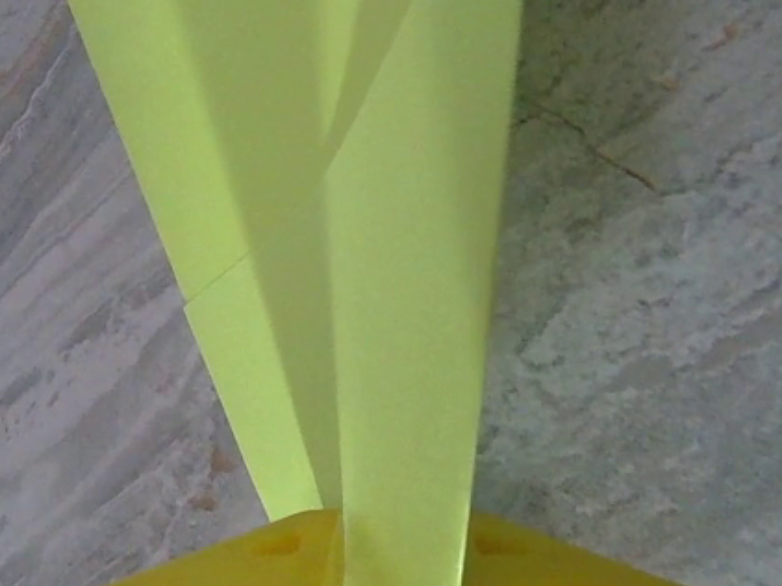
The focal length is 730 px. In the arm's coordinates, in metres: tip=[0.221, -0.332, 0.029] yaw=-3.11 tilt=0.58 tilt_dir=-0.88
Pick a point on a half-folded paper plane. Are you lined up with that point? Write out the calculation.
Half-folded paper plane: pixel (328, 110)
Where the gripper would land: (384, 551)
Gap right in the image ≈ -0.008 m
Gap up in the image ≈ 0.057 m
Image right, in the arm's axes = (cos(yaw), sin(yaw)) = (cos(-3.11), sin(-3.11)) = (-1.000, -0.032)
Image up, in the arm's axes = (-sin(yaw), cos(yaw)) = (0.032, -1.000)
Move = gap right × image right + gap up × image up = -0.008 × (-1.000, -0.032) + 0.057 × (0.032, -1.000) = (0.010, -0.057) m
Goal = tip + move = (0.221, -0.332) + (0.010, -0.057) = (0.231, -0.389) m
Distance to move = √(0.010² + (-0.057)²) = 0.058 m
Lined up (within 0.02 m)? 0.058 ≥ 0.02, so no
